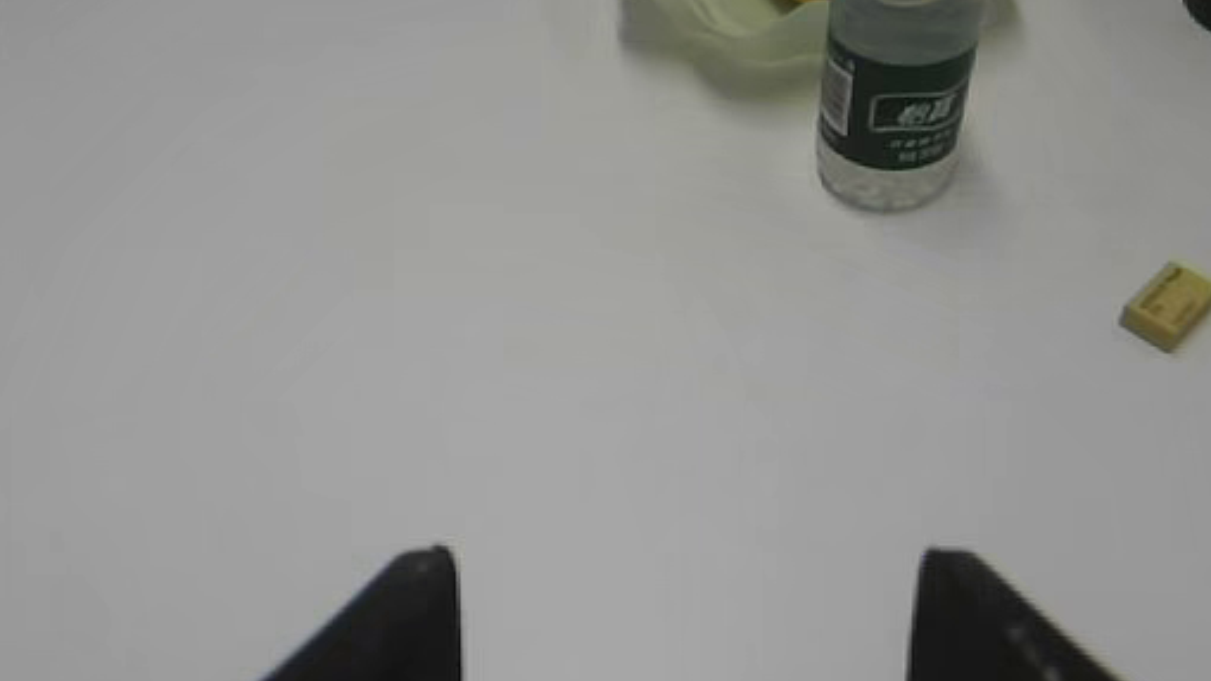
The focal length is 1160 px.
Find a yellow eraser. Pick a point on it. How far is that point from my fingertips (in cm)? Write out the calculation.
Where the fingertips would meet: at (682, 667), depth ≈ 12.0 cm
Yellow eraser: at (1174, 302), depth ≈ 44.1 cm
Forward = object depth - fingertip depth = 44.1 - 12.0 = 32.1 cm
Right of the fingertips ≈ 19.2 cm
Down from the fingertips ≈ -4.3 cm
Total distance = sqrt(forward^2 + right^2 + down^2) = sqrt(32.1^2 + 19.2^2 + (-4.3)^2) = 37.7 cm
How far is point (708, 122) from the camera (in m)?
0.541
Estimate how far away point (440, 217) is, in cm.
50.9
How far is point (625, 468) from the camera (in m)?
0.419
